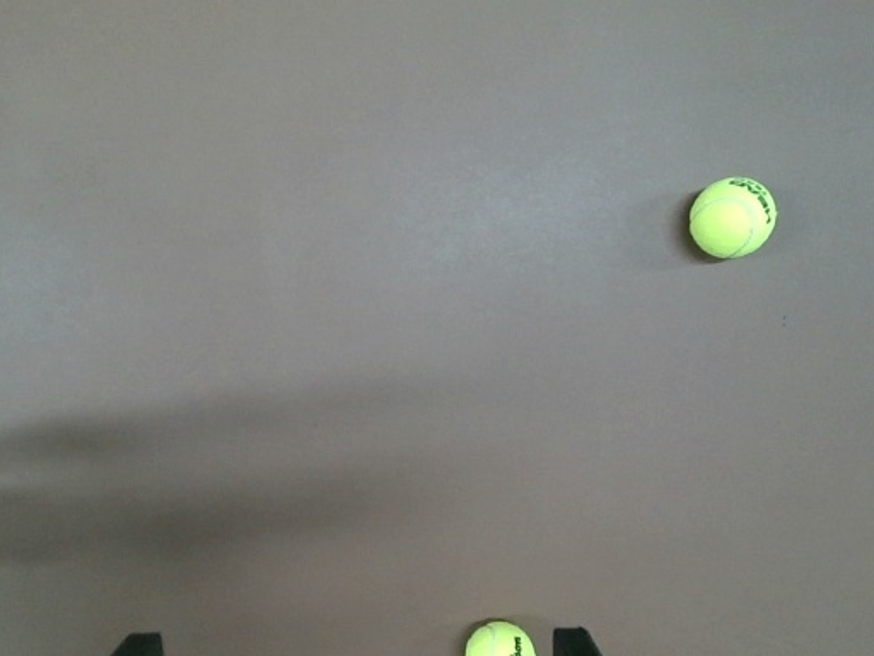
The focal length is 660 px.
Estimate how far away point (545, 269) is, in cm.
60.3
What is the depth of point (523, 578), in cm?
65.7
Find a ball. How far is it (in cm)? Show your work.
Pixel: (731, 221)
Edge pixels: (733, 178), (733, 257)
Apparent span = 257 - 178 = 79 px
Physical span: about 6.3 cm
Distance from the camera = focal length * physical span / apparent span = 660 * 6.3 / 79 = 52.6 cm
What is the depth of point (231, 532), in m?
0.659
